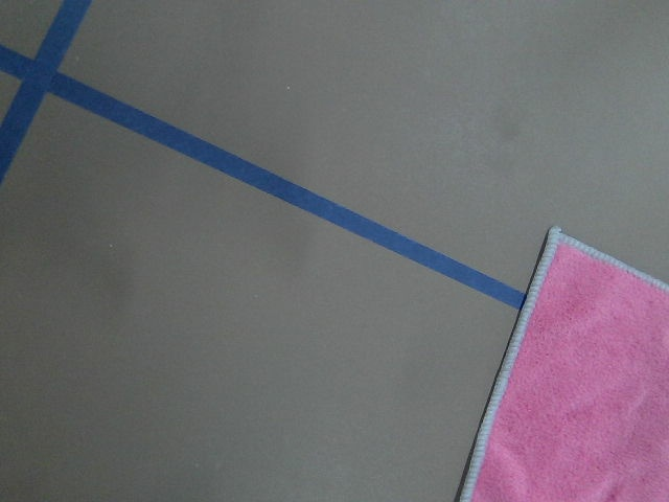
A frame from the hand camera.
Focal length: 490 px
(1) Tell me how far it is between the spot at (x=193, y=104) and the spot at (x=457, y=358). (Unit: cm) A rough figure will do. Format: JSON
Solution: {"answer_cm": 19}
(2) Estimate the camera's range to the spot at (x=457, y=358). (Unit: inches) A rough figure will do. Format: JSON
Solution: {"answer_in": 11}
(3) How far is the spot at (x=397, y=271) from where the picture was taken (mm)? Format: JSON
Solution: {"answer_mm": 261}
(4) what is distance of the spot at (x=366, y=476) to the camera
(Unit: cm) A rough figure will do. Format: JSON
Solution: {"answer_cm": 26}
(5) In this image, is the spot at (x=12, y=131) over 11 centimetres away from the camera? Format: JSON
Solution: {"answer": true}
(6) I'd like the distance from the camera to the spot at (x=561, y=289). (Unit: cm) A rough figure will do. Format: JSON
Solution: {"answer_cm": 29}
